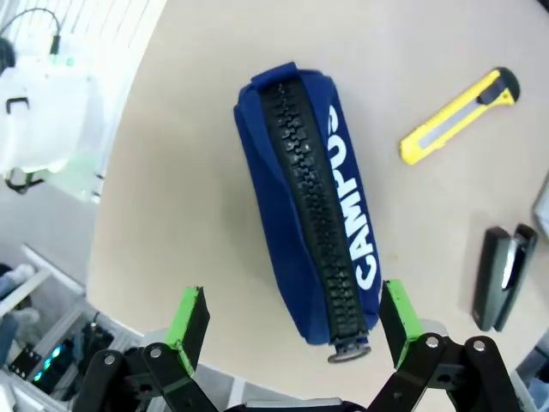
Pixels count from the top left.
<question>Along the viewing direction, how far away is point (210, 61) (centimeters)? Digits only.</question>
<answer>23.5</answer>
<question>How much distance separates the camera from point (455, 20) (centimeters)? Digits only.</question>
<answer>20.6</answer>
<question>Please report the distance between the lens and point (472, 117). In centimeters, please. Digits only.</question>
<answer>23.1</answer>
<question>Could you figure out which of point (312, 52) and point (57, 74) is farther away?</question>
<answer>point (57, 74)</answer>
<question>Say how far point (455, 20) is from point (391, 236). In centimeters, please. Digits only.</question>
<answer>21.0</answer>
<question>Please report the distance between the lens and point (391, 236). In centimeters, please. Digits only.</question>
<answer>27.2</answer>
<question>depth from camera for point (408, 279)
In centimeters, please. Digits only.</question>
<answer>28.5</answer>
